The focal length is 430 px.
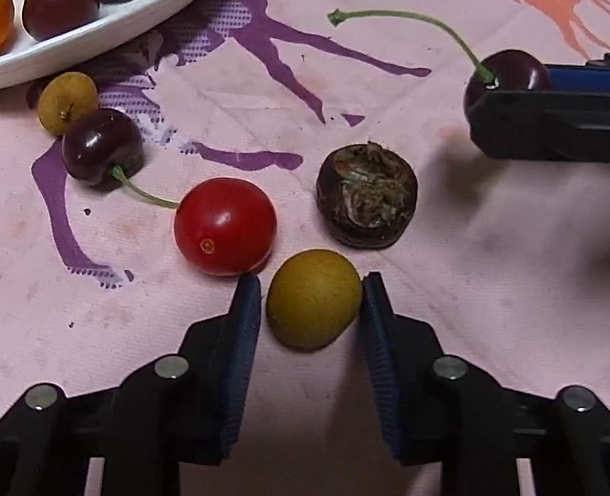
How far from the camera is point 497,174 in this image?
0.161 meters

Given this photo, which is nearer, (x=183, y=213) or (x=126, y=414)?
(x=126, y=414)

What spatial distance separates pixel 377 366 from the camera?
0.314 ft

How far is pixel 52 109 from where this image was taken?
0.462 feet

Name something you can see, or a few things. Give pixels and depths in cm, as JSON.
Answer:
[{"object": "red cherry tomato", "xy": [225, 226], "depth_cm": 11.5}, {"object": "brown husked fruit", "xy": [366, 194], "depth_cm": 13.1}, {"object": "yellow-brown longan", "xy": [313, 300], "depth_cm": 11.4}]

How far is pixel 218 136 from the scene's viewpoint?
0.529 ft

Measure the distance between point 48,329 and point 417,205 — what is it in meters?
0.133

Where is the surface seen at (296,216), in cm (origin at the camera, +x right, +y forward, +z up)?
(-0.3, 14.7, 1.1)

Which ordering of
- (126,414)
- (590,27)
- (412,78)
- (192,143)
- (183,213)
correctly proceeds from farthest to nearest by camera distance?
(590,27) > (412,78) > (192,143) > (183,213) > (126,414)

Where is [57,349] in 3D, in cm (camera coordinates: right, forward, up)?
(-7.6, 11.6, -3.4)

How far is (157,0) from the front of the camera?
0.484ft

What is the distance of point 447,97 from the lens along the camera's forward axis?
0.179m

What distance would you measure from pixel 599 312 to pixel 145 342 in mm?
155

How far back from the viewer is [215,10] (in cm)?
19.7

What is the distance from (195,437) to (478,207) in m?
0.128

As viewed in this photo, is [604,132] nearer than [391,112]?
Yes

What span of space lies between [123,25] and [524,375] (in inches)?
7.69

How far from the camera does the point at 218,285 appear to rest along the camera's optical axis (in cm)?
13.3
